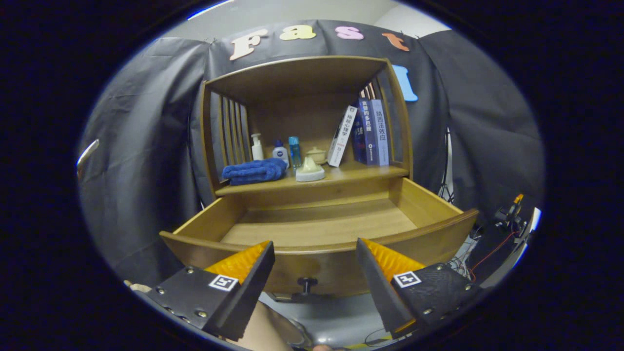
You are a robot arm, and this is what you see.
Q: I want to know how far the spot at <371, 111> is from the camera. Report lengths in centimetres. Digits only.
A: 45.5
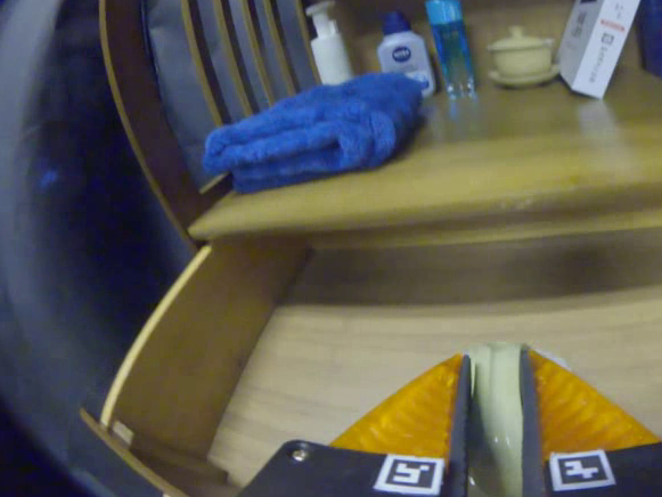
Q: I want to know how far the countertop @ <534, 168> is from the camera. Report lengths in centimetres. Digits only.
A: 19.3
